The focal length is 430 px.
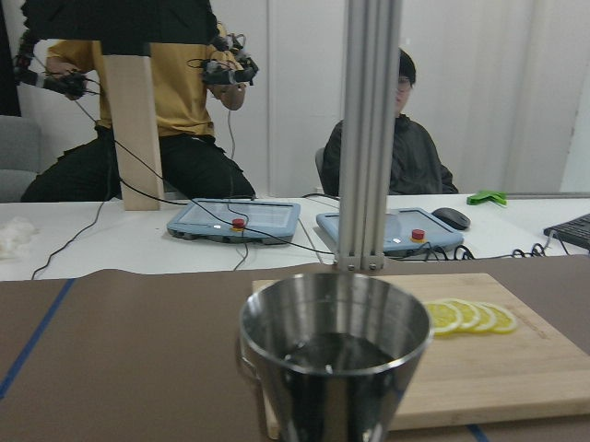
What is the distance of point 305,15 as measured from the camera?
2298 millimetres

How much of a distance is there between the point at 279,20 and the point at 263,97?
40.2cm

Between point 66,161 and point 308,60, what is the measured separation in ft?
4.894

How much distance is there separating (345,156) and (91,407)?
1.304 ft

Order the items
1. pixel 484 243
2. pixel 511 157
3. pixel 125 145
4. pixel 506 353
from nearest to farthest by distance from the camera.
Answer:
pixel 506 353, pixel 484 243, pixel 125 145, pixel 511 157

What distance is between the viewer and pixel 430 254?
0.940 meters

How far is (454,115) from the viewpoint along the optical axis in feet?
8.759

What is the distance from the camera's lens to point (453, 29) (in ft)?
8.189

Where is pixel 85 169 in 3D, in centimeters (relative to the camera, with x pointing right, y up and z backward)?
(-64.3, 16.4, -131.0)

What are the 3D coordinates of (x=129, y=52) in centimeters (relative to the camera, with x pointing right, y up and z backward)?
(-40.1, 41.3, -103.5)

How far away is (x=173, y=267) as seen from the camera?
85.1 centimetres

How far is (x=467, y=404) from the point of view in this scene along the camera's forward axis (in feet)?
1.183

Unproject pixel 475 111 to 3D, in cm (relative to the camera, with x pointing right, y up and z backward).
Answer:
(111.9, 69.6, -266.8)

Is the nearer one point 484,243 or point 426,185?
point 484,243

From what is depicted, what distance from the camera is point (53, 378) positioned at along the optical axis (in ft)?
1.301

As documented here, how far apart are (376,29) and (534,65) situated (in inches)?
86.95

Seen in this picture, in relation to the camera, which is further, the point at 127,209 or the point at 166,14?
the point at 127,209

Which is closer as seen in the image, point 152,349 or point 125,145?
point 152,349

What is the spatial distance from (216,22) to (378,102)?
70.8 centimetres

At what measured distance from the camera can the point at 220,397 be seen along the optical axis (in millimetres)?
382

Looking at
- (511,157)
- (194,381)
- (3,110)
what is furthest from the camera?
(511,157)

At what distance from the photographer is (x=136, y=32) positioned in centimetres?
102.0

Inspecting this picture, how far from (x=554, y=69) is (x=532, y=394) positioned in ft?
7.629
